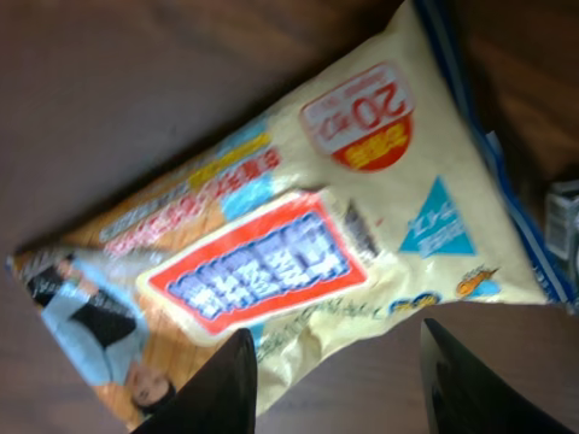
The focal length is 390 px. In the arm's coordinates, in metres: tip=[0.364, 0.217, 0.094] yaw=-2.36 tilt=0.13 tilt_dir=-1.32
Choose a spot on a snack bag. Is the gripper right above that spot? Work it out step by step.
Snack bag: pixel (332, 224)
Going straight down, the gripper lands at: (317, 254)
Error right in the picture ≈ 0.006 m
Error up in the picture ≈ 0.012 m
Picture right, in the arm's axes = (cos(yaw), sin(yaw)) = (cos(-2.36), sin(-2.36)) = (-0.710, -0.704)
Picture up, in the arm's axes = (-sin(yaw), cos(yaw)) = (0.704, -0.710)
Move = error right · picture right + error up · picture up = 0.006 · (-0.710, -0.704) + 0.012 · (0.704, -0.710) = (0.004, -0.013) m
New position = tip + move = (0.364, 0.217) + (0.004, -0.013) = (0.368, 0.204) m
Distance to move = √(0.004² + (-0.013)²) = 0.014 m
Lined up (within 0.02 m)? 0.014 < 0.02, so yes
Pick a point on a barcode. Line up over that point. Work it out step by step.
Barcode: pixel (556, 205)
Going straight down, the gripper lands at: (317, 254)
Error right in the picture ≈ 0.115 m
Error up in the picture ≈ 0.010 m
Picture right, in the arm's axes = (cos(yaw), sin(yaw)) = (cos(-2.36), sin(-2.36)) = (-0.710, -0.704)
Picture up, in the arm's axes = (-sin(yaw), cos(yaw)) = (0.704, -0.710)
Move = error right · picture right + error up · picture up = 0.115 · (-0.710, -0.704) + 0.010 · (0.704, -0.710) = (-0.075, -0.088) m
New position = tip + move = (0.364, 0.217) + (-0.075, -0.088) = (0.289, 0.129) m
Distance to move = √((-0.075)² + (-0.088)²) = 0.116 m
Already lined up (within 0.02 m)? 0.116 ≥ 0.02, so no
